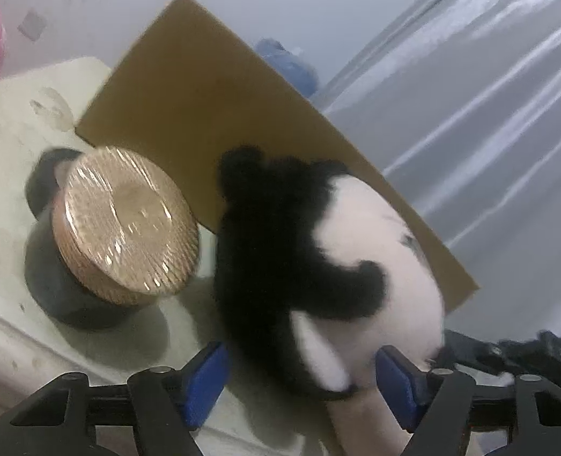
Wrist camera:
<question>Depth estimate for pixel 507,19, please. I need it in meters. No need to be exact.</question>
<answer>About 0.64 m from the camera.</answer>
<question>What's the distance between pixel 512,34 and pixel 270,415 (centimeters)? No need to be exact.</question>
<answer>I'd say 79 cm.</answer>
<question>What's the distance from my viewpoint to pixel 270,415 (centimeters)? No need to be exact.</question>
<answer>I'd say 17 cm.</answer>
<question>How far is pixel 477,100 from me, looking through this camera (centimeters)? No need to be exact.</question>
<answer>Pixel 477,100 sits about 63 cm away.</answer>
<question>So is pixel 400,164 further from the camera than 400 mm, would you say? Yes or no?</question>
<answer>yes</answer>
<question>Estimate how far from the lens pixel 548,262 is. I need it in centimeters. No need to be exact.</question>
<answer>Pixel 548,262 sits about 48 cm away.</answer>
